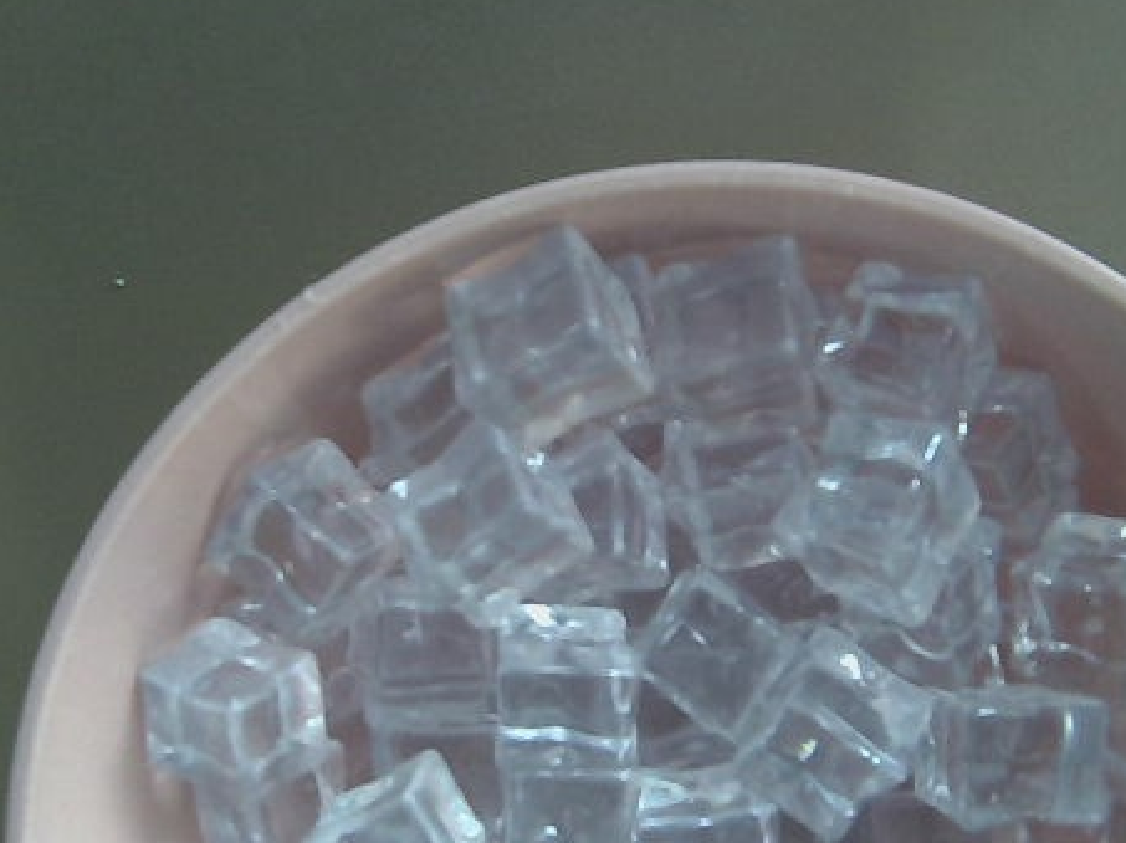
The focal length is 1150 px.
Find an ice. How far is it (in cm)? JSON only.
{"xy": [545, 334], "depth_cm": 17.0}
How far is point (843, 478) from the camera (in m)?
0.18
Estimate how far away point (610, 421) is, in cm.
18.4
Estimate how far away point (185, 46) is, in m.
0.26
